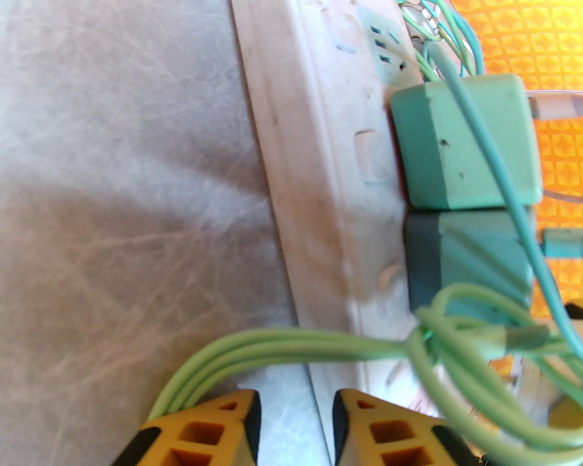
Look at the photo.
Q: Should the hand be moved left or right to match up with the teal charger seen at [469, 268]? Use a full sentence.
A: For alignment with the teal charger seen at [469, 268], the direction of travel is right.
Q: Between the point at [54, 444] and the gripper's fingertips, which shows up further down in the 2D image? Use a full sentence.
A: In the 2D image, the point at [54, 444] appears further down.
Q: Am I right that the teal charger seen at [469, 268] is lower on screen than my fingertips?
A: No.
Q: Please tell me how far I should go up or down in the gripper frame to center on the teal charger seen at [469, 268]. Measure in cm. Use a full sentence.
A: The up/down offset of the teal charger seen at [469, 268] from the tool axis, in the end effector's frame, is 3.6 centimetres up.
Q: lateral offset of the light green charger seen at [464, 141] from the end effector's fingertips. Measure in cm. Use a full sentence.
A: The arm's lateral step to align the jaws with the light green charger seen at [464, 141] is 6.0 centimetres to the right.
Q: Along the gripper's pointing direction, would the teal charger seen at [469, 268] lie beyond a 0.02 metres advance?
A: No.
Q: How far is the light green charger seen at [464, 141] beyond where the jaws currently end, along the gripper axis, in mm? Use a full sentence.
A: The forward offset of the light green charger seen at [464, 141] from the gripper's fingertips along the tool axis is 19 millimetres.
